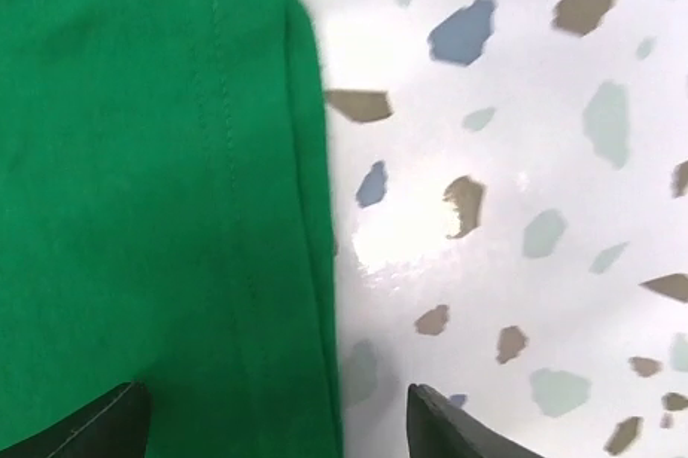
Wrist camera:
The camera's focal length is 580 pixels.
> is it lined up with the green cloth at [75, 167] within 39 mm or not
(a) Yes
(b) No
b
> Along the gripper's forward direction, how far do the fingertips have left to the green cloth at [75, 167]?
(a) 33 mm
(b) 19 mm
a
